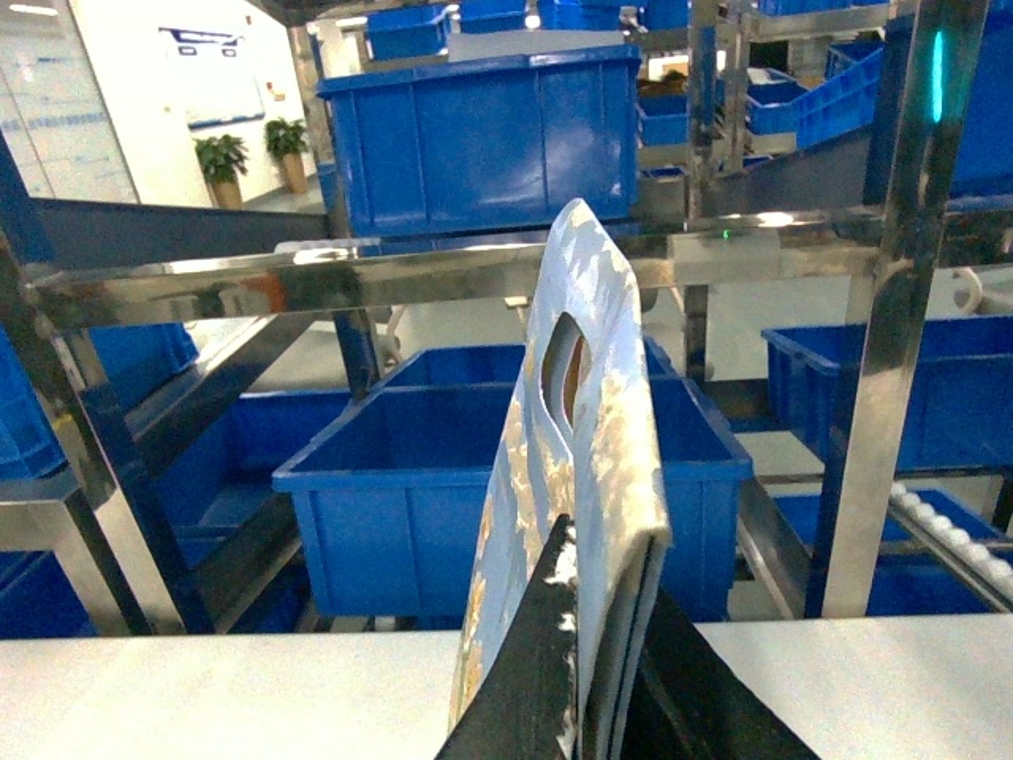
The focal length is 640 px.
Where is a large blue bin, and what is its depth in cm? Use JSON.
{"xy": [491, 143], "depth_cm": 68.3}
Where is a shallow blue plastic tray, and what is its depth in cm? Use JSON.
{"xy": [958, 426], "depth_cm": 90.7}
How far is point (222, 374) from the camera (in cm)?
81.2
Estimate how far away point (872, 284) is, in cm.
41.6
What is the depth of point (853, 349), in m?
0.45
